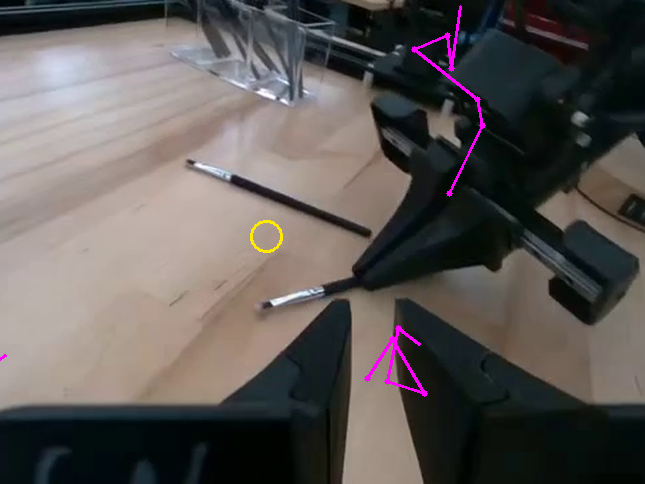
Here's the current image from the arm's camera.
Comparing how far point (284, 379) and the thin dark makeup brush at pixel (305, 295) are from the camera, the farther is the thin dark makeup brush at pixel (305, 295).
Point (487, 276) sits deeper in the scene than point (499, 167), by 0.057 metres.
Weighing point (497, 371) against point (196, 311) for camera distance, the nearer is point (497, 371).
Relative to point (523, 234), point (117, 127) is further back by 0.121 metres.
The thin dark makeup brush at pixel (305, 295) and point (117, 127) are 0.220 metres apart.
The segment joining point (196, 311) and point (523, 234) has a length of 0.168 metres.
